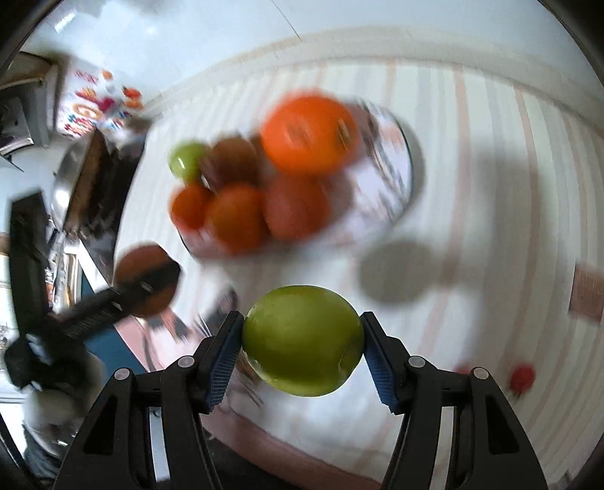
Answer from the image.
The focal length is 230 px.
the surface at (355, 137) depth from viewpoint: 15.8 centimetres
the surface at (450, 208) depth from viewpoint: 16.5 centimetres
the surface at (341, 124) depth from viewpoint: 14.6 centimetres
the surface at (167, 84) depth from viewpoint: 33.8 centimetres
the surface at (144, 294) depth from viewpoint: 13.7 centimetres
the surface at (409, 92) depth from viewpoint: 18.7 centimetres
